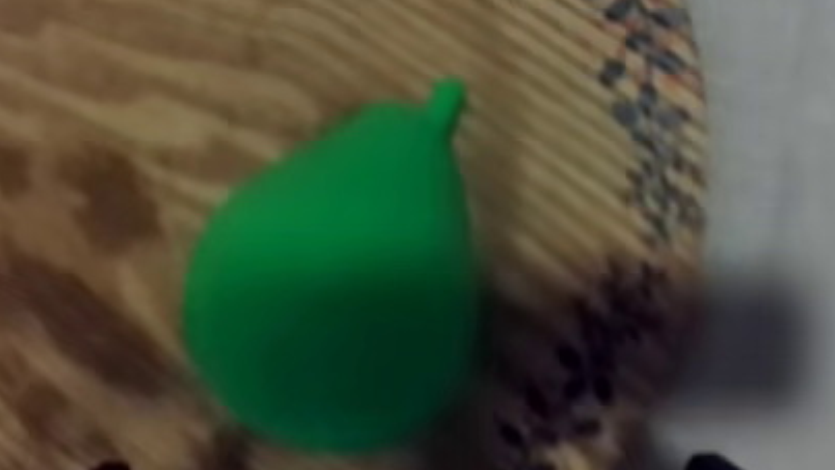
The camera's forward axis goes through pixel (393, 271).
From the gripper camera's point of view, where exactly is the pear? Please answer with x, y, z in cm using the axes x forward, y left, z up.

(16.7, 1.3, -0.6)

